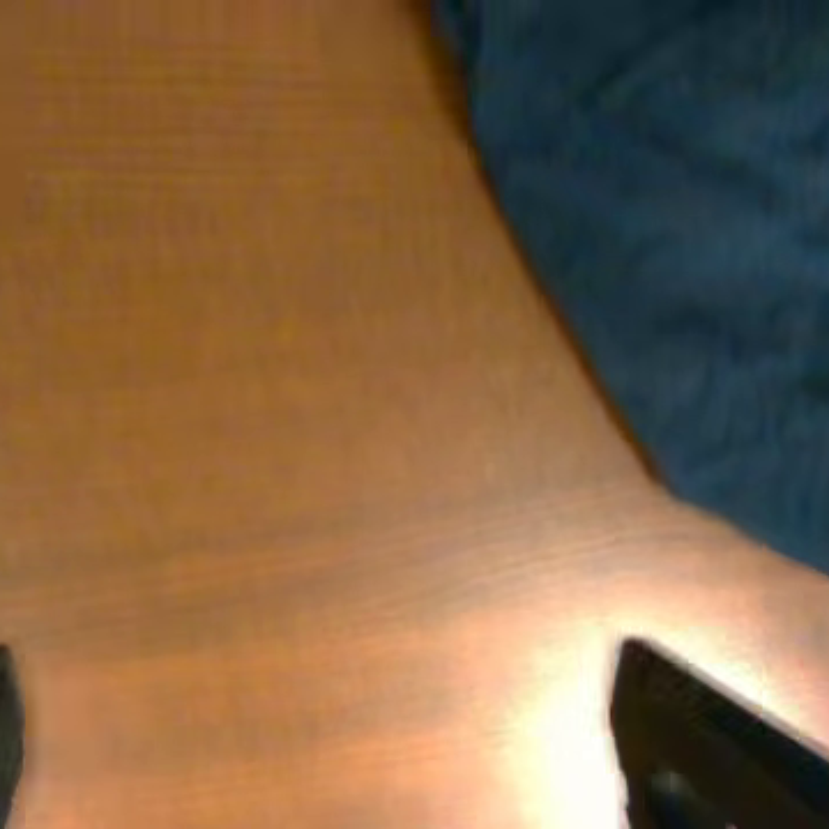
(1) In the picture from the camera on the wrist, what's the up/down difference between the blue fabric at pixel column 767, row 160 and the gripper's direction line?
Options: down: 3.3cm | up: 3.3cm
Solution: up: 3.3cm
(2) Compared with the jaws, is the blue fabric at pixel column 767, row 160 on the left or the right?
Options: right | left
Solution: right
